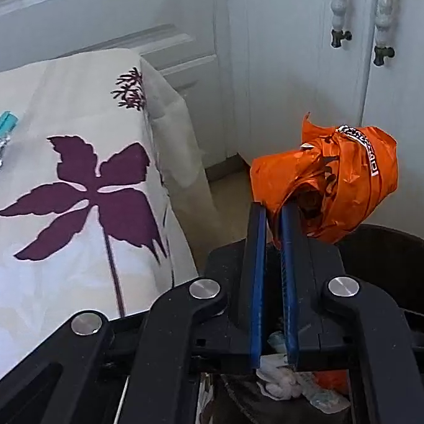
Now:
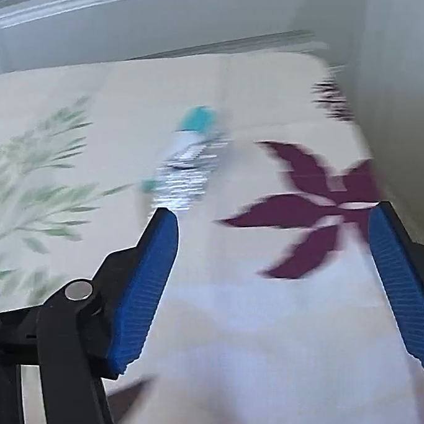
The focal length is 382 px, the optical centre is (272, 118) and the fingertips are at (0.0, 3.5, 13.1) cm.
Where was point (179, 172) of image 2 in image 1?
out of view
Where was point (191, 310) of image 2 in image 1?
out of view
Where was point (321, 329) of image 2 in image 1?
[50, 306]
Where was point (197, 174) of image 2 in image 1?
out of view
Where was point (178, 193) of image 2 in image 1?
out of view
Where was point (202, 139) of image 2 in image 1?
out of view
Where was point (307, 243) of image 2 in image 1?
[57, 226]
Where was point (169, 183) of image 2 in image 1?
out of view
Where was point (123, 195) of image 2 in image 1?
out of view
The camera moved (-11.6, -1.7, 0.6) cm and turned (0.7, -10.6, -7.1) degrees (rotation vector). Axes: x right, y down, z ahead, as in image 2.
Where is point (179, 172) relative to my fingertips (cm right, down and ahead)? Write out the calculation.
Match in image 1: out of view, so can't triangulate
Depth by eye ~ 23.2 cm
Right of the camera ~ -5.8 cm
Down from the camera ~ 3.4 cm
From the fingertips = (right, down, depth) - fingertips = (-5.8, 3.4, 23.2) - (0.0, 3.5, 13.1) = (-5.8, -0.1, 10.1) cm
Is that point where the fingertips would close? no
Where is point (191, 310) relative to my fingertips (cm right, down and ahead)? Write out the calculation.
Match in image 1: out of view, so can't triangulate
Depth by eye ~ 16.9 cm
Right of the camera ~ -4.0 cm
Down from the camera ~ 9.5 cm
From the fingertips = (right, down, depth) - fingertips = (-4.0, 9.5, 16.9) - (0.0, 3.5, 13.1) = (-4.0, 6.0, 3.8) cm
Is that point where the fingertips would close? no
